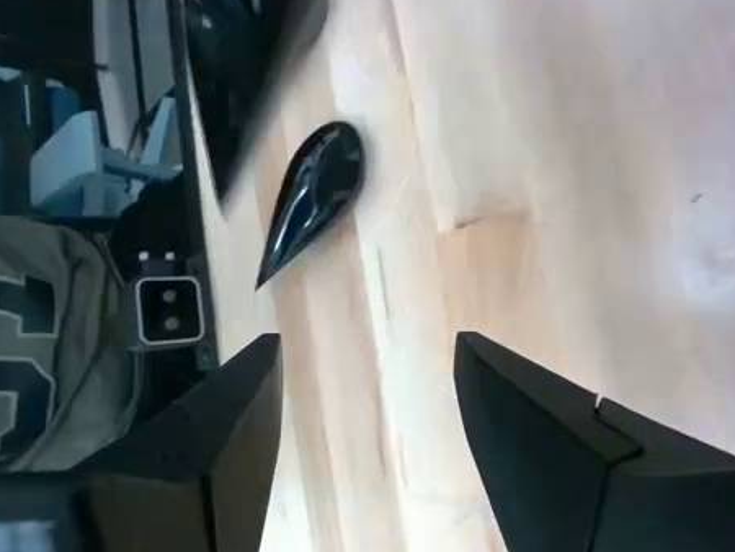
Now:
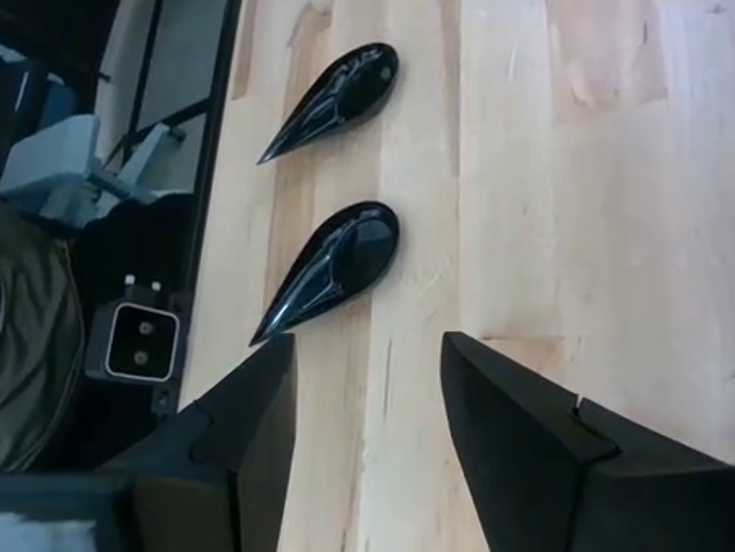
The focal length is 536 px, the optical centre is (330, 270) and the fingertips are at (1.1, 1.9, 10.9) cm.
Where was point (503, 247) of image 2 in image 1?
[459, 132]
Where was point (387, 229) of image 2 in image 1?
[351, 146]
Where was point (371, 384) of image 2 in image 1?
[371, 297]
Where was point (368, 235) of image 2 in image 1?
[335, 156]
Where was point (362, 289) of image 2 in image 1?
[341, 208]
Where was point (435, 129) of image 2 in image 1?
[376, 38]
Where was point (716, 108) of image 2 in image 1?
out of view
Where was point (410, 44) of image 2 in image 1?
out of view
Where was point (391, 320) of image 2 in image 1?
[375, 232]
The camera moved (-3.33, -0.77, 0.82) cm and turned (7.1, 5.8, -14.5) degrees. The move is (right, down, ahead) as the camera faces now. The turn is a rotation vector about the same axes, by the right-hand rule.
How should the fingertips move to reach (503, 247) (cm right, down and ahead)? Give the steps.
In image 1: (459, 132)
Lens distortion: small
Without the rotation = (459, 132) rotated by (-7.1, -5.8, 14.5) degrees = (422, 231)
Disparity in x = 422 - 503 = -81 px
Pixels from centre = 422 - 330 = 92 px
Depth = (focal length * move right - pixels from centre * move ahead) / disparity = (536 * (-3.33) - 92 * 0.82) / (-81) = (-1784.88 - 75.44) / (-81) = -1860.32 / (-81) = 23.0 cm
Right of the camera = (x - centre x) * depth / focal length = (503 - 330) * 23.0 / 536 = 7.4 cm
Down from the camera = (y - centre y) * depth / focal length = (247 - 270) * 23.0 / 536 = -1.0 cm
From the fingertips = (right, down, depth) - fingertips = (7.4, -1.0, 23.0) - (1.1, 1.9, 10.9) = (6.3, -2.9, 12.1) cm
Between the fingers? no
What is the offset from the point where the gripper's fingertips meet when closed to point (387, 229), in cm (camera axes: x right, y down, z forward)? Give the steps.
In image 1: (351, 146)
Lens distortion: small
Without the rotation = (351, 146) rotated by (-7.1, -5.8, 14.5) degrees = (319, 216)
Disparity in x = 319 - 387 = -68 px
Pixels from centre = 319 - 330 = -11 px
Depth = (focal length * move right - pixels from centre * move ahead) / disparity = (536 * (-3.33) - (-11) * 0.82) / (-68) = (-1784.88 - (-9.02)) / (-68) = -1775.86 / (-68) = 26.1 cm
Right of the camera = (x - centre x) * depth / focal length = (387 - 330) * 26.1 / 536 = 2.8 cm
Down from the camera = (y - centre y) * depth / focal length = (229 - 270) * 26.1 / 536 = -2.0 cm
From the fingertips = (right, down, depth) - fingertips = (2.8, -2.0, 26.1) - (1.1, 1.9, 10.9) = (1.7, -3.9, 15.2) cm
Between the fingers? no
